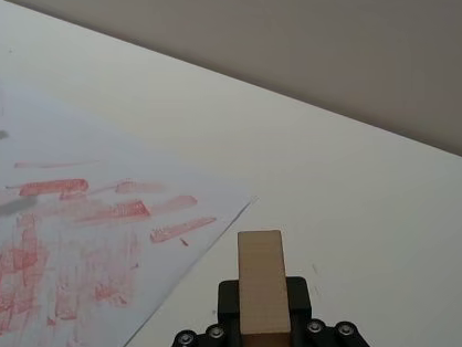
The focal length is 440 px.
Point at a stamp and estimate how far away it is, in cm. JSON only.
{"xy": [262, 288], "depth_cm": 15.5}
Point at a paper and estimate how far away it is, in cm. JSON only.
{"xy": [63, 246], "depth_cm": 24.0}
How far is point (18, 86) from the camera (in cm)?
36.3
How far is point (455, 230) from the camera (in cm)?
27.6
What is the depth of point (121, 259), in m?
0.237
